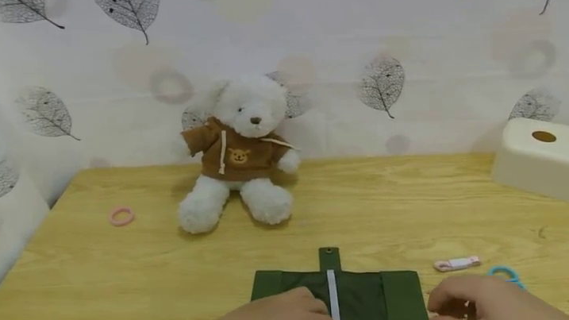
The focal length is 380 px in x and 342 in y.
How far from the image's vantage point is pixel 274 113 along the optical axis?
0.598 meters

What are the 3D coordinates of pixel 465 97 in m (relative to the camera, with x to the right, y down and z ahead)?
(0.305, -0.116, 0.638)

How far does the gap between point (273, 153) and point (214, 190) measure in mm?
122

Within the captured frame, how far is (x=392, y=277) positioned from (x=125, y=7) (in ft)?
1.854

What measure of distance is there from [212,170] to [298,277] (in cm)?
22.8

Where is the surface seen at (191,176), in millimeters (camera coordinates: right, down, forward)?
(-180, 35, 723)

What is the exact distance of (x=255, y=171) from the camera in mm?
637

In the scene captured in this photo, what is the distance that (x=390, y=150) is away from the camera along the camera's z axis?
0.719 metres

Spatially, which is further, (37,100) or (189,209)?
(37,100)

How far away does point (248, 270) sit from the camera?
0.539m

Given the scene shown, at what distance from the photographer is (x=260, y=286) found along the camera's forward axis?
51.5 cm

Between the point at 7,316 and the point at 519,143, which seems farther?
the point at 519,143

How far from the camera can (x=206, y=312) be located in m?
0.495

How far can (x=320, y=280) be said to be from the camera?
1.699 ft

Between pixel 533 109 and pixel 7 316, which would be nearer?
pixel 7 316

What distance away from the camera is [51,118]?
0.659 meters

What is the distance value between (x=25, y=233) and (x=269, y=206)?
404 millimetres

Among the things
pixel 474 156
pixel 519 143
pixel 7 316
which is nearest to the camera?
pixel 7 316

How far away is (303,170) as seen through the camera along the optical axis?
27.92 inches

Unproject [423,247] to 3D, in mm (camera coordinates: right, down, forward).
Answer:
(203, 142, 555)

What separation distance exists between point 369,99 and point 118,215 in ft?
1.585

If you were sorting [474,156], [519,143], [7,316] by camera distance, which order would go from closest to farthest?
[7,316]
[519,143]
[474,156]

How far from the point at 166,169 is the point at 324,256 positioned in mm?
378
